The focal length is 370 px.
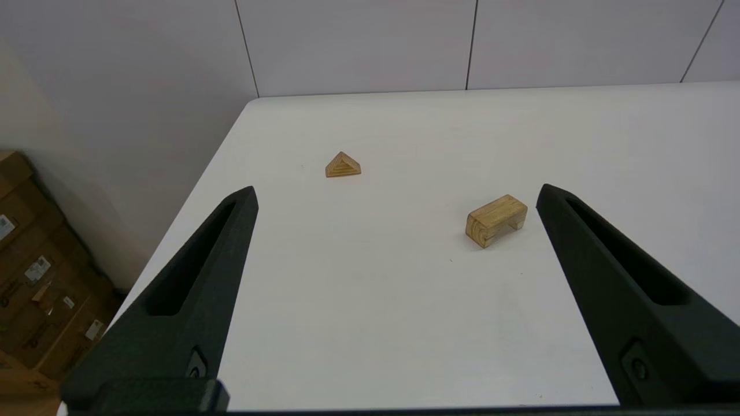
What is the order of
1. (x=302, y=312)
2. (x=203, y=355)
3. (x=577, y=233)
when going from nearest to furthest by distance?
1. (x=203, y=355)
2. (x=577, y=233)
3. (x=302, y=312)

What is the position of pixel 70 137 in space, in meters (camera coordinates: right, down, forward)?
(-0.670, -0.165, 0.811)

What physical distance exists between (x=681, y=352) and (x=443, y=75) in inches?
27.15

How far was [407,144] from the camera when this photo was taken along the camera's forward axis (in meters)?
0.56

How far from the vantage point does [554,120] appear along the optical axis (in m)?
0.61

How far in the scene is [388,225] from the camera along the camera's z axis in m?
0.43

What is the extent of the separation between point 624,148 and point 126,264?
128.3 cm

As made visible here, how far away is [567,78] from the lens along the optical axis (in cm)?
69.6

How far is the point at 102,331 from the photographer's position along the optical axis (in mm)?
1147

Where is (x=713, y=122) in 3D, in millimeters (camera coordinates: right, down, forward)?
(535, -142, 585)

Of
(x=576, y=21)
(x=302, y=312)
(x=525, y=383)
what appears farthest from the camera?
(x=576, y=21)

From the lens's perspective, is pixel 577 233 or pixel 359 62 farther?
pixel 359 62

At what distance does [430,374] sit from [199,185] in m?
0.39

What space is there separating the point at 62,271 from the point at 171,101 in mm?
642

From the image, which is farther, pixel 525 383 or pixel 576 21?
pixel 576 21

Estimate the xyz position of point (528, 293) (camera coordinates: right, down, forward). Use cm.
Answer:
(14.5, 7.7, 35.0)

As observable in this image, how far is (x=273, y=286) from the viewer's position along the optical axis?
368 millimetres

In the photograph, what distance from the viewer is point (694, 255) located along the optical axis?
37.8 cm

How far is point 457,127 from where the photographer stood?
0.60 meters

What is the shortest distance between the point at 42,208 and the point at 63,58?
0.46 meters

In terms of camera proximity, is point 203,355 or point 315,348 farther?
point 315,348

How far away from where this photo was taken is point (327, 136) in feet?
1.95

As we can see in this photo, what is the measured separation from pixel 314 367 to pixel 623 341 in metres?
0.26
